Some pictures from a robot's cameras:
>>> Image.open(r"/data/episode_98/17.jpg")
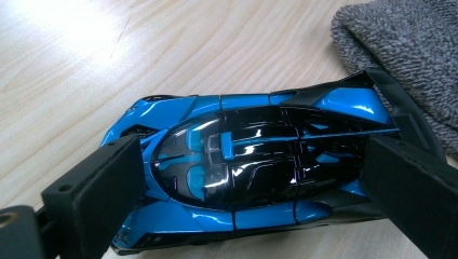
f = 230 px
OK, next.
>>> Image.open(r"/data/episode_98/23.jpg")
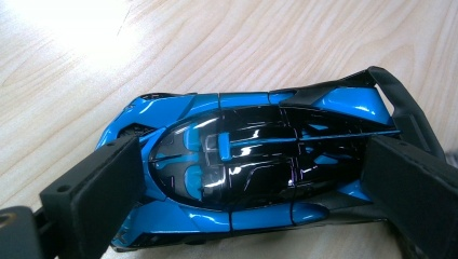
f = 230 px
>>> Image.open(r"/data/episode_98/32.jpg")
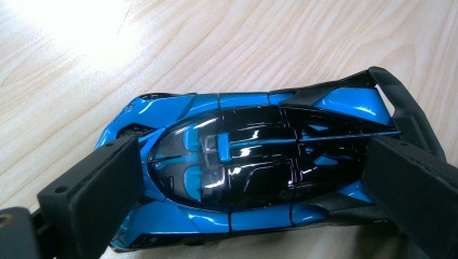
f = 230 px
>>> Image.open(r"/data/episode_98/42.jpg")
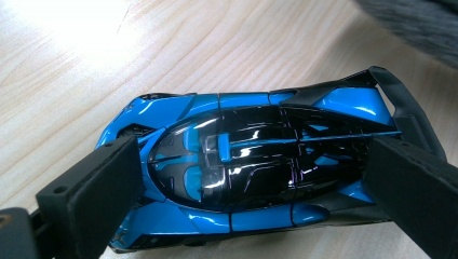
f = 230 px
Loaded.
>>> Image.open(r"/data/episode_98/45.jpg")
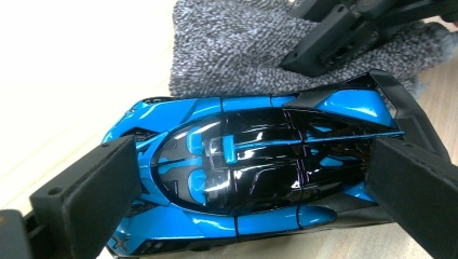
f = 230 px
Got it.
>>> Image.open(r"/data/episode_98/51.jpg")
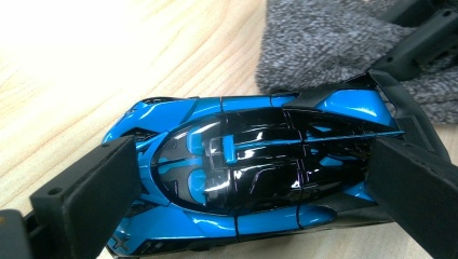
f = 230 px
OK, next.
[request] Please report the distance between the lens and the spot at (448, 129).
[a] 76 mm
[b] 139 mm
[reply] b
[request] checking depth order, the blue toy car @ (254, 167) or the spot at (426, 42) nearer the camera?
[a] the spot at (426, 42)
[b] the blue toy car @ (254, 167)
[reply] b
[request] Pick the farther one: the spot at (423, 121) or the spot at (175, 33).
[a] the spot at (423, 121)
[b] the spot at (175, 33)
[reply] b
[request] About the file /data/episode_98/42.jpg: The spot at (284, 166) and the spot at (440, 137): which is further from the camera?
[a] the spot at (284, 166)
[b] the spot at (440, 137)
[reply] b
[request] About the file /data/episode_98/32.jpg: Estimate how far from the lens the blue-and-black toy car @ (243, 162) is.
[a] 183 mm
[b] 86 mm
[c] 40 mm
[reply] b
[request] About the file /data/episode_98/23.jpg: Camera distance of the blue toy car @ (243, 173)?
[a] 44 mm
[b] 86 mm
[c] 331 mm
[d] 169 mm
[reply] b
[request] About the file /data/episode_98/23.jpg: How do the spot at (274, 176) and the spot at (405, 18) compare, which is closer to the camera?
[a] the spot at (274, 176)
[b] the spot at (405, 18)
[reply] a
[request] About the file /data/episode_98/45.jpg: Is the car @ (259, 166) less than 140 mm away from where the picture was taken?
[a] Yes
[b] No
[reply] a
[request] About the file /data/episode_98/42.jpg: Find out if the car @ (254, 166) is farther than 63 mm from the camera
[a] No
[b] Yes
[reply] b
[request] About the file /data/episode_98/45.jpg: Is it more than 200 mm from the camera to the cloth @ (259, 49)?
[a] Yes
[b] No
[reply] b
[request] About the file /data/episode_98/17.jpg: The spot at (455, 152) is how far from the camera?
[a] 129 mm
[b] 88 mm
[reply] a
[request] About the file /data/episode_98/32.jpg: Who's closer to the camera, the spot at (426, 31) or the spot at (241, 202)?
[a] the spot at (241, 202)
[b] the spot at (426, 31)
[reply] a
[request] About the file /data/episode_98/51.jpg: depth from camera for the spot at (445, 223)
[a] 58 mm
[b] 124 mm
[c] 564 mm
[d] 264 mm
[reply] a
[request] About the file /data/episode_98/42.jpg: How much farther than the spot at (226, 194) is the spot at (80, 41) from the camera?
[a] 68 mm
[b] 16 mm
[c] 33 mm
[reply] a
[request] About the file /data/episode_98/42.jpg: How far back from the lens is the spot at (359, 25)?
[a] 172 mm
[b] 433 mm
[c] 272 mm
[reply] a
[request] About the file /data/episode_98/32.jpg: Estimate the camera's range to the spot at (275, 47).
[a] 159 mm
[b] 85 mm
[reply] a
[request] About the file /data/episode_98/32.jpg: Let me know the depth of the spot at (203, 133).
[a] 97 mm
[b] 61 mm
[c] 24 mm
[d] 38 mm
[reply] a
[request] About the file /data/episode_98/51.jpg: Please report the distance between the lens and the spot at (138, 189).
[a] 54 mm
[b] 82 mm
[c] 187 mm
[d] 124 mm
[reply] b
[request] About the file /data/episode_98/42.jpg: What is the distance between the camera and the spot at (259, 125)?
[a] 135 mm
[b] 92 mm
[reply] b
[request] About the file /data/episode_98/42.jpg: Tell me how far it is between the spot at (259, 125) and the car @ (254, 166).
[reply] 17 mm.
